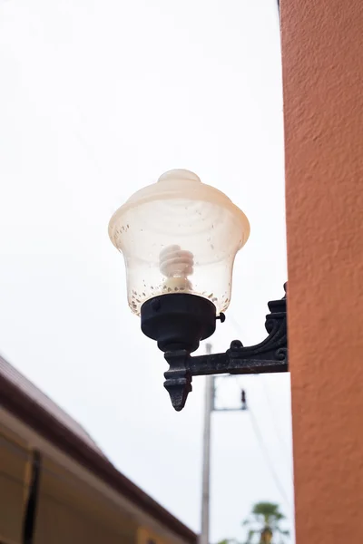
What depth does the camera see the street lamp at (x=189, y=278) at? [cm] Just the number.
187.8
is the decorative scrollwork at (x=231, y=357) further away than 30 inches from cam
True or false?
True.
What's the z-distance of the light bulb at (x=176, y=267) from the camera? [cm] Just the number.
187.4
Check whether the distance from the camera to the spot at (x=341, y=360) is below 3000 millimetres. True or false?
True.
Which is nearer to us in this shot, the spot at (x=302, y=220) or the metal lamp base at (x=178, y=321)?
spot at (x=302, y=220)
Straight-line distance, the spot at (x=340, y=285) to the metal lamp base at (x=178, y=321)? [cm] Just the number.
40.1
